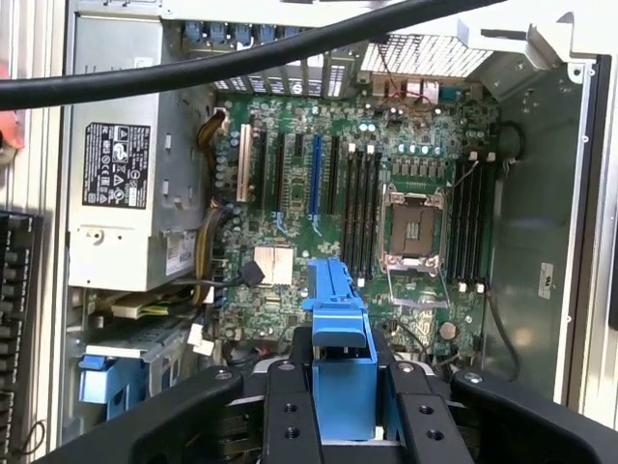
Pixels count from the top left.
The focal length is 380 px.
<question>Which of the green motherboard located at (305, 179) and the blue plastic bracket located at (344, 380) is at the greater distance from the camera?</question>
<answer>the green motherboard</answer>
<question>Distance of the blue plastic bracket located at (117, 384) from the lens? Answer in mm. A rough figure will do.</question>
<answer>327 millimeters</answer>
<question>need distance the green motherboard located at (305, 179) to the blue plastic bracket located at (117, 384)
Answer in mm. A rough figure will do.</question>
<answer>279 millimeters</answer>
